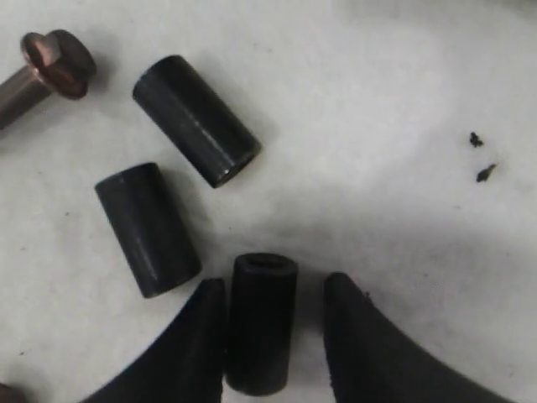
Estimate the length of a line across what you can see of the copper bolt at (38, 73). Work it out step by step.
True size ~ 1.7 cm
Edge pixels: (24, 36), (47, 96)
Size in the image = sqrt((47 - 24)**2 + (96 - 36)**2) = 64 px
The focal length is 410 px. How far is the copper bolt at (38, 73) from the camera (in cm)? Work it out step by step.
Depth = focal length * true size / size in the image = 410 * 1.7 / 64 = 10.9 cm
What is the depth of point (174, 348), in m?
0.08
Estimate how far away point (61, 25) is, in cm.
12.1
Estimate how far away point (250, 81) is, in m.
0.12
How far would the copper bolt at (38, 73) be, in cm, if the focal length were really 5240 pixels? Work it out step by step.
Depth = focal length * true size / size in the image = 5240 * 1.7 / 64 = 139.2 cm
